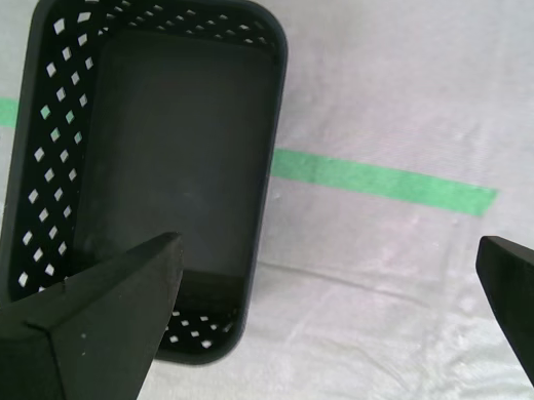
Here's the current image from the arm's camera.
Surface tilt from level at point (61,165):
87 deg
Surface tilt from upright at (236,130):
89 deg
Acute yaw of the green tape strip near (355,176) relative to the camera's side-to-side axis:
11 deg
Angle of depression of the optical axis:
82 deg
